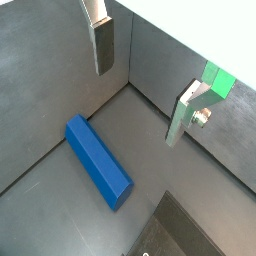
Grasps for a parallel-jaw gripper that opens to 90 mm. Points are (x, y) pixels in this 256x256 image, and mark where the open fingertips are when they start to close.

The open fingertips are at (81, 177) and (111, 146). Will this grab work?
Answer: Yes

